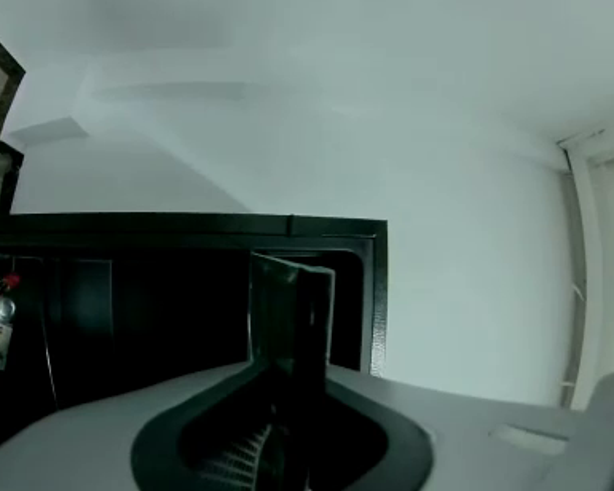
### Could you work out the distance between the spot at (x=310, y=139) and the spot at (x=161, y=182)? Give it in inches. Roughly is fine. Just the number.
17

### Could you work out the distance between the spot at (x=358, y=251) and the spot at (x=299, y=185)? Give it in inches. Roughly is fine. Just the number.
18

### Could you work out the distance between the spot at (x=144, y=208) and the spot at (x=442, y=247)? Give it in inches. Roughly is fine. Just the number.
36

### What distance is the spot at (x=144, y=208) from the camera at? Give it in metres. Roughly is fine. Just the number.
0.55

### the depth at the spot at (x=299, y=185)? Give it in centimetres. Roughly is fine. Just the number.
66

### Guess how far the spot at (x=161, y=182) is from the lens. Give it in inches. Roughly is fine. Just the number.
22

